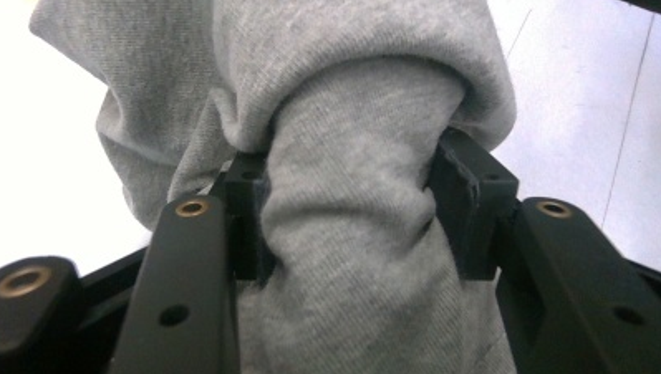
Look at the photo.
closer one? the spot at pixel (x=279, y=126) / the spot at pixel (x=544, y=129)
Answer: the spot at pixel (x=279, y=126)
From the camera, how far is the grey garment at (x=352, y=111) in meters? Round it.
Answer: 0.08m
Find the depth of the spot at pixel (x=612, y=106). (Unit: meters) Round it.
Answer: 0.26m
What is the direct line distance between the spot at pixel (x=279, y=126) and the grey garment at (x=352, y=111) in meters? Round it.
Answer: 0.02m
Which is nearest the camera out of the spot at pixel (x=574, y=32) and the spot at pixel (x=390, y=68)?
Answer: the spot at pixel (x=390, y=68)
depth from camera for the spot at pixel (x=294, y=60)
(Unit: meters) Round it.
Answer: 0.08m
Straight-line distance, the spot at pixel (x=574, y=32) to the spot at pixel (x=393, y=302) in meters? Round it.
Answer: 0.32m
